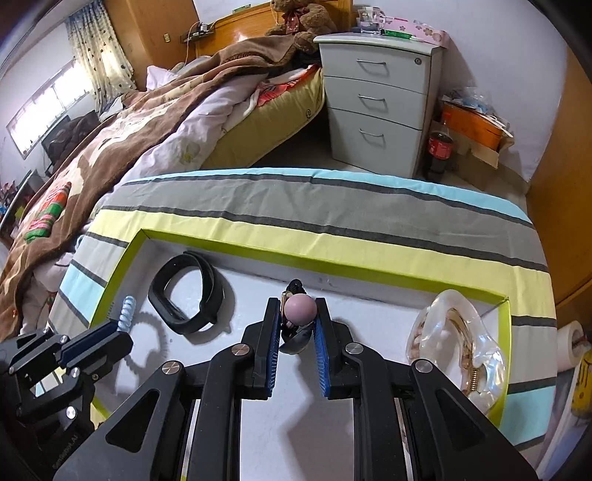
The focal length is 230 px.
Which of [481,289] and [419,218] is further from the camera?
[419,218]

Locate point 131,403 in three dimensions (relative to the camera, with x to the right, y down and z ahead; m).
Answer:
(-0.049, 0.047, 0.043)

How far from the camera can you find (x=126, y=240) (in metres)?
0.208

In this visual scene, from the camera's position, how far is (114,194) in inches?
10.93

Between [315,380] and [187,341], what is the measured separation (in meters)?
0.090

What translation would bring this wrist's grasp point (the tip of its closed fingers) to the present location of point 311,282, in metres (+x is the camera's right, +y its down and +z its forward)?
(0.009, -0.015, 0.009)

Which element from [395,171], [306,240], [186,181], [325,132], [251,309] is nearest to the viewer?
[251,309]

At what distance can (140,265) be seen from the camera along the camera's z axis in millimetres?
166

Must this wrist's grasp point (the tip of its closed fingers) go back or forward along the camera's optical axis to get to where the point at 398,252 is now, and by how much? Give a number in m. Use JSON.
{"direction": "forward", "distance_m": 0.021}

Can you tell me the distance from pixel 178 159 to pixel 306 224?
43.6 cm

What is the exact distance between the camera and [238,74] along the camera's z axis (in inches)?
22.29

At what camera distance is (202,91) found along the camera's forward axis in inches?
20.90

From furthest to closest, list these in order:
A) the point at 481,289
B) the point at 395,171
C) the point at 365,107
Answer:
the point at 395,171 > the point at 365,107 > the point at 481,289

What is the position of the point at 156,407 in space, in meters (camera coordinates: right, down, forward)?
(-0.040, 0.046, 0.044)

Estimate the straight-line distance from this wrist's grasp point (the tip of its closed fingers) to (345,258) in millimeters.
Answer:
52

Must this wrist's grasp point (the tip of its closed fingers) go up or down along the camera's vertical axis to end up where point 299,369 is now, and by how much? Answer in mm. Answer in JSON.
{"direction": "down", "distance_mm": 33}

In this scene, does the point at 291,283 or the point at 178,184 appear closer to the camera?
the point at 291,283

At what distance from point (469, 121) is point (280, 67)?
76.9 centimetres

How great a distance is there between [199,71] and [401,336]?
127.2cm

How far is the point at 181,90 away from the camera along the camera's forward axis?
2.392 feet

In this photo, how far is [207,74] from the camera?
670 millimetres

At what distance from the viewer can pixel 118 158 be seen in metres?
0.457

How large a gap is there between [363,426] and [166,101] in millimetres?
1208

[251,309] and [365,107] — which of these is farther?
[365,107]

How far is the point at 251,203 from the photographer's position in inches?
7.80

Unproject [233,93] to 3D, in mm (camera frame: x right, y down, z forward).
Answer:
(-184, -466, 554)

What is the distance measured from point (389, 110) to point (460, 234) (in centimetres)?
68.9
